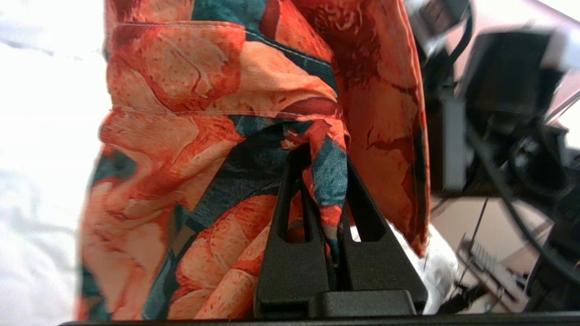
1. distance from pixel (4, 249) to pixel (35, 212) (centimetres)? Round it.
7 cm.
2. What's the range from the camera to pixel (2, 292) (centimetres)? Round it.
34 cm.
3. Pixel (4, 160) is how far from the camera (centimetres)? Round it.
45 cm.
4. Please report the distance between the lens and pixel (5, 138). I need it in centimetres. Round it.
48 cm.
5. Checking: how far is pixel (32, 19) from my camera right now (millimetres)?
647 mm.
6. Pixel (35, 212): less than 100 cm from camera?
Yep.
